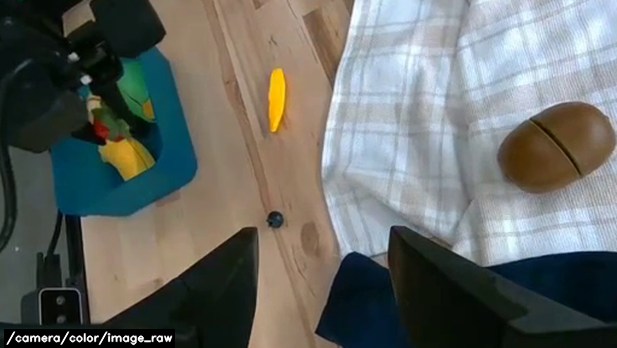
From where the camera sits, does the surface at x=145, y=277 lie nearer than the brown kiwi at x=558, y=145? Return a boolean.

False

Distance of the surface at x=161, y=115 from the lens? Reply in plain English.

It's 36.1 cm away.

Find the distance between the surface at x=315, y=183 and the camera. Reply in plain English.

The depth is 35.4 cm.

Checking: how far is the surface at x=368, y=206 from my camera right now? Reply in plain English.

32.7 cm from the camera.

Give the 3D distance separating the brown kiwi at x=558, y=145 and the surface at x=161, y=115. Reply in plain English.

Around 31.7 cm.

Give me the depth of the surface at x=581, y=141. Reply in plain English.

24.2 cm or so.

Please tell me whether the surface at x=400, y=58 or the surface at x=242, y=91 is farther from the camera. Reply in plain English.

That would be the surface at x=242, y=91.

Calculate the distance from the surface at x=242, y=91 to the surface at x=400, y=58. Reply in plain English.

roughly 16.3 cm

